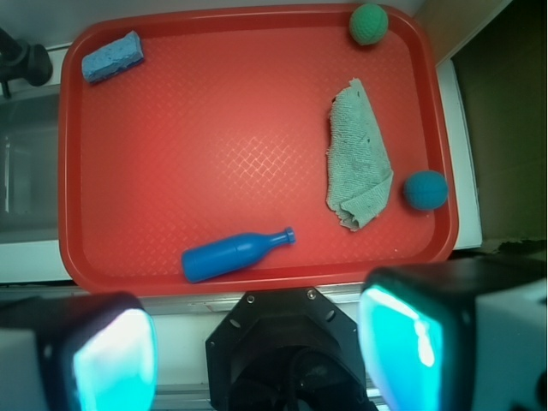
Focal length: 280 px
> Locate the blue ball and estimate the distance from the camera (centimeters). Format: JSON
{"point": [425, 189], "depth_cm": 28.0}
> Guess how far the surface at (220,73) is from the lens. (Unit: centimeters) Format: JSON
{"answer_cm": 31.3}
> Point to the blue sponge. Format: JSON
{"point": [112, 57]}
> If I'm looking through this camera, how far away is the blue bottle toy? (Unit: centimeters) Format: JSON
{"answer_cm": 26.6}
